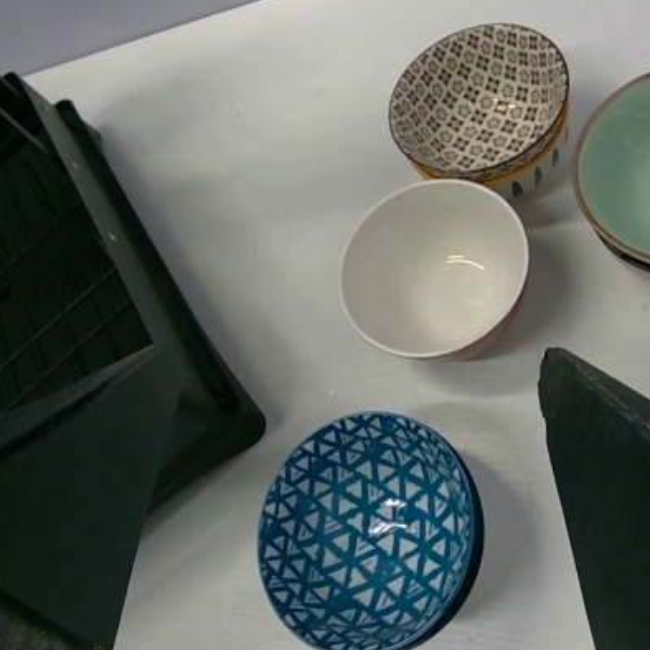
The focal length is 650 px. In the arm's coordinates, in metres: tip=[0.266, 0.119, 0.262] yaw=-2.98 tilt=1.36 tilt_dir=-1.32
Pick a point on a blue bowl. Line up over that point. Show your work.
Blue bowl: at (370, 533)
Spot straight below the gripper: (548, 508)
Offset right in the image ≈ -0.096 m
Offset up in the image ≈ -0.013 m
Image right, in the arm's axes = (cos(yaw), sin(yaw)) = (cos(-2.98), sin(-2.98)) = (-0.987, -0.161)
Image up, in the arm's axes = (-sin(yaw), cos(yaw)) = (0.161, -0.987)
Move = offset right × image right + offset up × image up = -0.096 × (-0.987, -0.161) + (-0.013) × (0.161, -0.987) = (0.093, 0.028) m
Goal = tip + move = (0.266, 0.119) + (0.093, 0.028) = (0.359, 0.147) m
Length of the move = √(0.093² + 0.028²) = 0.097 m
Lined up before moving (within 0.02 m)? 0.097 ≥ 0.02, so no
